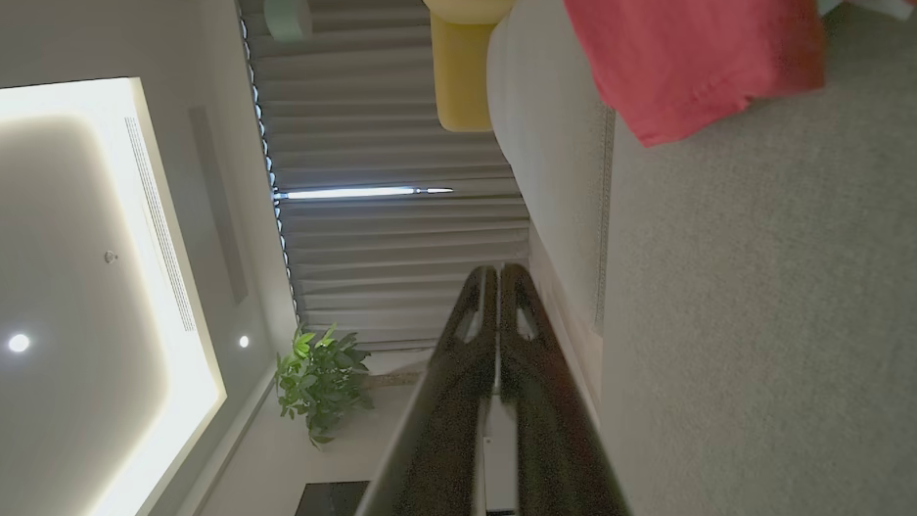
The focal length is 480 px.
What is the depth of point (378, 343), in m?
4.25
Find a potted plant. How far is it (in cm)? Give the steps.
Pixel: (321, 392)
Endpoints: (277, 391), (364, 381)
Apparent size = √((364 − 277)² + (391 − 381)²) = 88 px
True size ≈ 59.5 cm
Distance from the camera = focal length × true size ÷ apparent size = 480 × 59.5 ÷ 88 = 324.5 cm
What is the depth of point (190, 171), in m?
3.17
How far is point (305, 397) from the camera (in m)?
3.32
